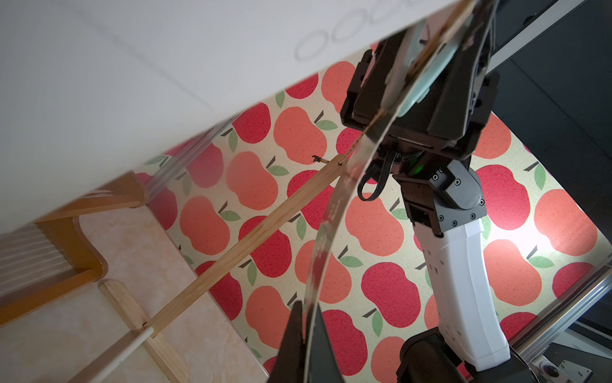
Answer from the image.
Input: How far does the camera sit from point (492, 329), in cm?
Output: Around 23.7 cm
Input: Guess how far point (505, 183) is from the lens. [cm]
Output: Around 61.4 cm
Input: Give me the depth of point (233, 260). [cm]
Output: Around 36.4 cm
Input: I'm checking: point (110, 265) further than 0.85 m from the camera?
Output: Nope
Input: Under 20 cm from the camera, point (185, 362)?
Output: Nope
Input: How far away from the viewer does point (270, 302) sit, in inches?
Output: Around 25.4 in
